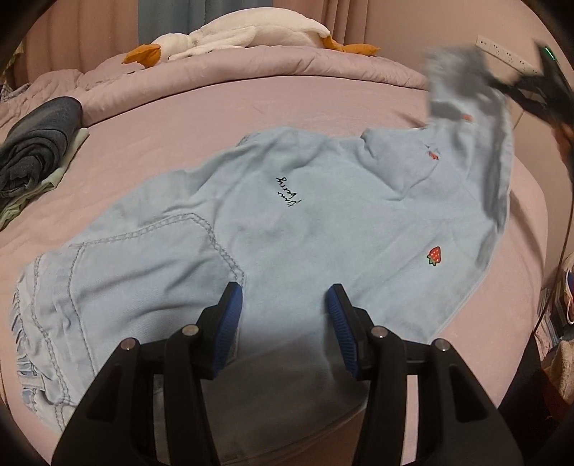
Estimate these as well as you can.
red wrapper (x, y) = No red wrapper in view
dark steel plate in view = No
point x=185, y=320 camera range = 3.9 inches
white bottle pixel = No white bottle visible
depth of point x=413, y=252 = 5.4 inches
